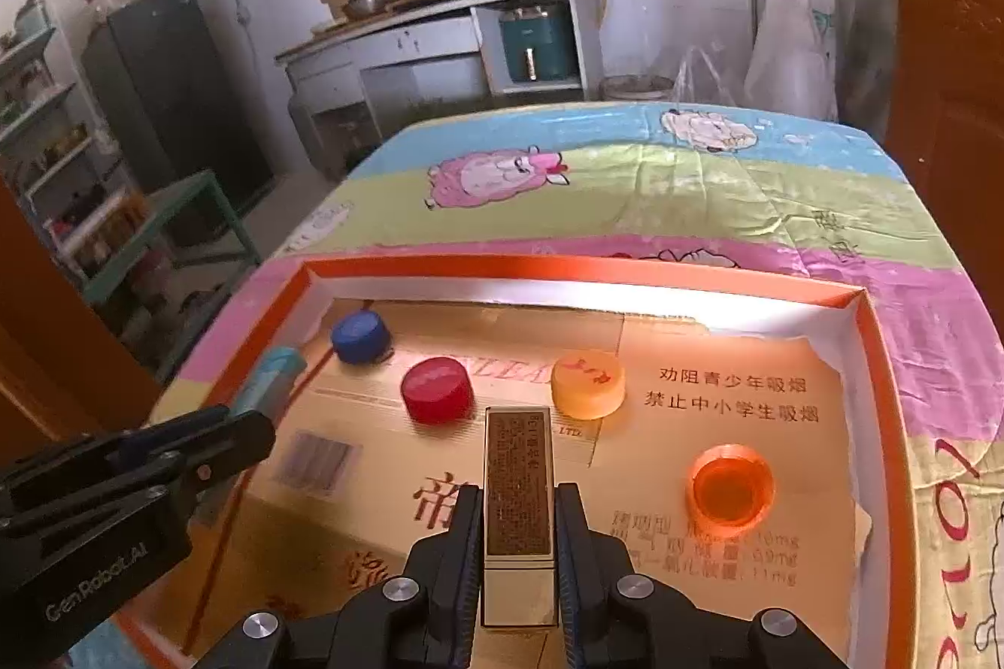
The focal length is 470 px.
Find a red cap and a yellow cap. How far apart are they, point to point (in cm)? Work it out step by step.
Red cap: at (438, 391), depth ≈ 18.8 cm
Yellow cap: at (589, 383), depth ≈ 17.8 cm
Gap across the image ≈ 6.0 cm
Depth gap = 18.8 - 17.8 = 1.0 cm
Total distance = sqrt(gap across the image^2 + depth gap^2) = sqrt(6.0^2 + 1.0^2) = 6.1 cm
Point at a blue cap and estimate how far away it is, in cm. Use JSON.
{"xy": [362, 336], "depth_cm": 22.4}
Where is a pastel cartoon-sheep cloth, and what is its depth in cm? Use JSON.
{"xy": [681, 180], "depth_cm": 29.4}
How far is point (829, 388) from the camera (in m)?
0.164
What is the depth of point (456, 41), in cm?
123.8
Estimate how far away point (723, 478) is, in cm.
14.3
